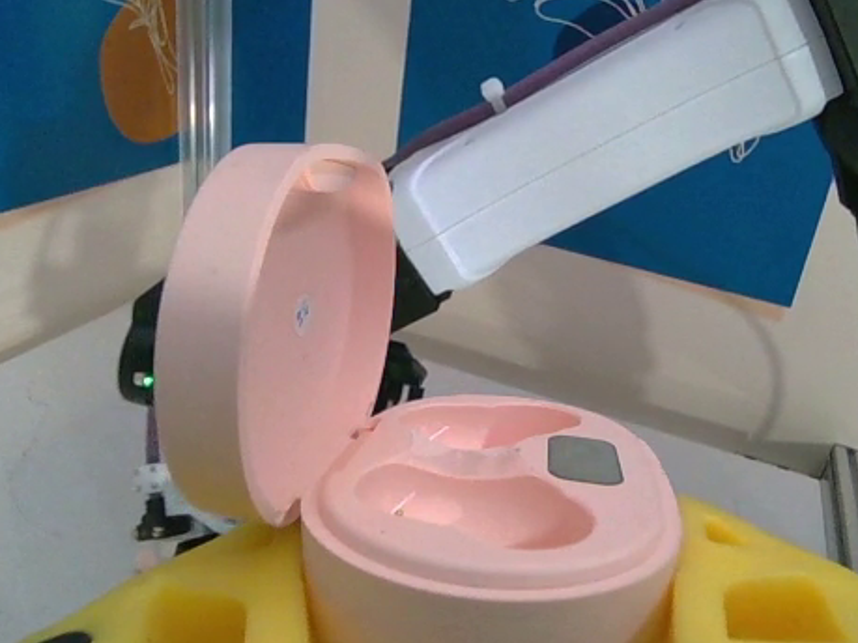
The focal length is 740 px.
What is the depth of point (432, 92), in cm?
74.5
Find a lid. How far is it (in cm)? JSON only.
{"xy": [281, 275], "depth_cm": 7.9}
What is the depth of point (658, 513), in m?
0.073
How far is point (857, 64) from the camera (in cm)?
24.8
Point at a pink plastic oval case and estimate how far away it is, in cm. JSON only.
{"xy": [488, 630], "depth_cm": 6.0}
